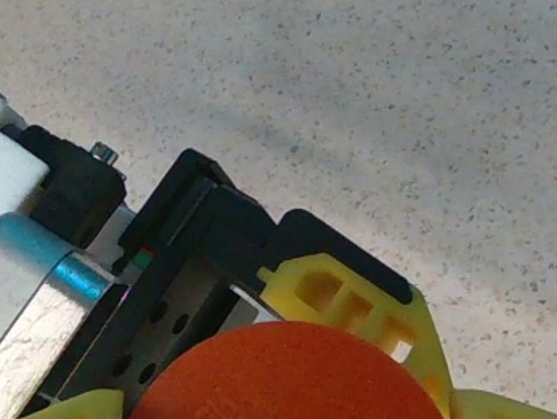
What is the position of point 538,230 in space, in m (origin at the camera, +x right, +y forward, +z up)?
(0.125, 0.300, -0.010)

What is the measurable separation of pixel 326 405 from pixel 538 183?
257mm

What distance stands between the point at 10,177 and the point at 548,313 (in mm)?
255

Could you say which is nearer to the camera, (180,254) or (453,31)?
(180,254)

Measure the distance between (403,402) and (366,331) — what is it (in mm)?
82

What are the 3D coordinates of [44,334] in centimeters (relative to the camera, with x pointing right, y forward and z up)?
(-3.8, 10.3, -2.0)

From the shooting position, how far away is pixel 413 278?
0.33m

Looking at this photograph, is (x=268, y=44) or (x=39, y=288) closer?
(x=39, y=288)

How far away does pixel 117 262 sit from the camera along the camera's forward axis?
17.2cm

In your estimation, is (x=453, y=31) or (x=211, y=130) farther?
(x=211, y=130)

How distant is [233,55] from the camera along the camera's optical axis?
412 millimetres

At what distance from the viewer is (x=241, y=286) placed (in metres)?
0.17

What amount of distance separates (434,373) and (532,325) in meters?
0.16

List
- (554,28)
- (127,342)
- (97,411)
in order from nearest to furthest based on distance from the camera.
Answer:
(97,411), (127,342), (554,28)

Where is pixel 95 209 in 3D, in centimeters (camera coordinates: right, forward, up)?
(-3.5, 12.1, 0.0)

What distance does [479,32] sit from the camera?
332mm

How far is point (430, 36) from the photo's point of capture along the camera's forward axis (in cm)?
34.5

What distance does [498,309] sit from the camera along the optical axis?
303mm

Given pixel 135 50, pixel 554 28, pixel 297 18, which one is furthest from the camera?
pixel 135 50

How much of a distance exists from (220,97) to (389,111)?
4.67 inches

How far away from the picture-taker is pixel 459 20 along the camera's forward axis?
0.34m

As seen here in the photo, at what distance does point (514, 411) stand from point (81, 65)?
0.47 metres

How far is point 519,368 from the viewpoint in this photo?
294 millimetres
